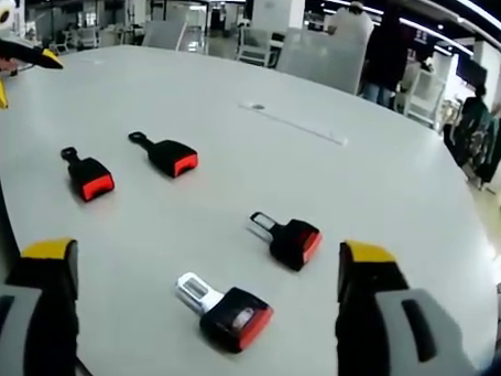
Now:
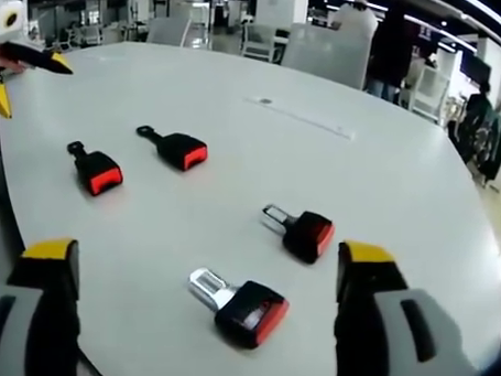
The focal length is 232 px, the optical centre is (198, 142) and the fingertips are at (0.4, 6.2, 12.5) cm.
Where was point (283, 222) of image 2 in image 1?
[270, 229]
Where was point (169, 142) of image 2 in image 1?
[160, 149]
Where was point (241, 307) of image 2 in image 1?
[226, 312]
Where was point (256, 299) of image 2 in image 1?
[240, 305]
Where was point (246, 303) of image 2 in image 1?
[230, 309]
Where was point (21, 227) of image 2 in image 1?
[15, 232]
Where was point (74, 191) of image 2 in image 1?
[67, 197]
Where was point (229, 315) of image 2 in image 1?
[213, 320]
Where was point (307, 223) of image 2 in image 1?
[294, 231]
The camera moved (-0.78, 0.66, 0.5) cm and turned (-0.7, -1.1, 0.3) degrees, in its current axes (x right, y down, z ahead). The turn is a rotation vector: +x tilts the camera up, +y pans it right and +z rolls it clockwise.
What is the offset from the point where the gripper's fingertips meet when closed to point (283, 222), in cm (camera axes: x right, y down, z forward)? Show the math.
In image 1: (270, 229)
Lens distortion: too large to triangulate
Estimated depth ~ 24.0 cm
Right of the camera ~ 9.6 cm
Down from the camera ~ 9.0 cm
From the fingertips = (right, down, depth) - fingertips = (9.6, 9.0, 24.0) - (0.4, 6.2, 12.5) = (9.2, 2.8, 11.5) cm
Is that point where the fingertips would close? no
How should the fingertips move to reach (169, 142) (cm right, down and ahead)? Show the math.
In image 1: (160, 149)
Lens distortion: small
Without the rotation = (160, 149) rotated by (0.7, 1.1, -0.3) degrees = (165, 146)
Disparity in x = 165 - 169 = -4 px, too small to triangulate
Estimated depth ~ 35.1 cm
Right of the camera ~ -4.6 cm
Down from the camera ~ 0.0 cm
From the fingertips = (right, down, depth) - fingertips = (-4.6, 0.0, 35.1) - (0.4, 6.2, 12.5) = (-5.0, -6.2, 22.6) cm
Is that point where the fingertips would close? no
